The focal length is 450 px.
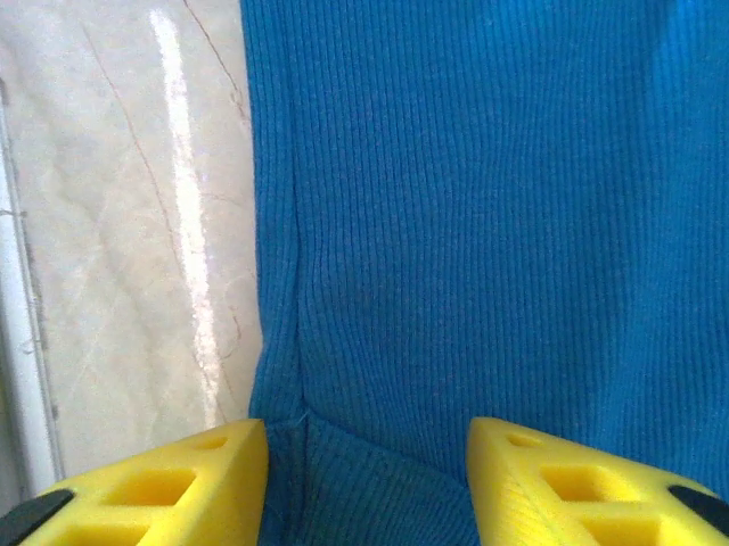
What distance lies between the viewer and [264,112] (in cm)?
9.3

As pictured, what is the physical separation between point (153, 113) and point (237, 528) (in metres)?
0.084

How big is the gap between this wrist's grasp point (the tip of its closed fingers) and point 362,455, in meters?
0.004

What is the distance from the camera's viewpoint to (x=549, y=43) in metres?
0.090

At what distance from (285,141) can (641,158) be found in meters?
0.073

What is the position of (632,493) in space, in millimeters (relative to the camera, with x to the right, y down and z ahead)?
(38, 31, 62)

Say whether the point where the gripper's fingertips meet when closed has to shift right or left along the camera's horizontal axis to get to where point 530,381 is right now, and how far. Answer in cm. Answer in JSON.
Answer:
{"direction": "right", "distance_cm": 3.5}

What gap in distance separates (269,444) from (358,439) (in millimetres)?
19

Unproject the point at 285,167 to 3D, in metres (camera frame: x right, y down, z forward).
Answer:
(-0.015, -0.022, 0.094)

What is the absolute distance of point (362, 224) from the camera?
94 mm

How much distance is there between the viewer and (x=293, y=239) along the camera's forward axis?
9.6 centimetres

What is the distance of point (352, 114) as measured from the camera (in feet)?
0.303

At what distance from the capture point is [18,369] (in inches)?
4.02

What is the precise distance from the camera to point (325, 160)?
0.093m

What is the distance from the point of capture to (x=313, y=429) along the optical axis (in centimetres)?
9.5

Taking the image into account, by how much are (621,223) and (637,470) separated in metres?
0.049

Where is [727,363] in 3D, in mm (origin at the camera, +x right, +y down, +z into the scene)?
(77, 19, 93)

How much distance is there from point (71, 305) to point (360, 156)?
73 millimetres

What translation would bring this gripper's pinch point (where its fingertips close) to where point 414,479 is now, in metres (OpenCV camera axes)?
(0.010, 0.009, 0.004)

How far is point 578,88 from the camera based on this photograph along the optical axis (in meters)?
0.090

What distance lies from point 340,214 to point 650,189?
6.4 centimetres
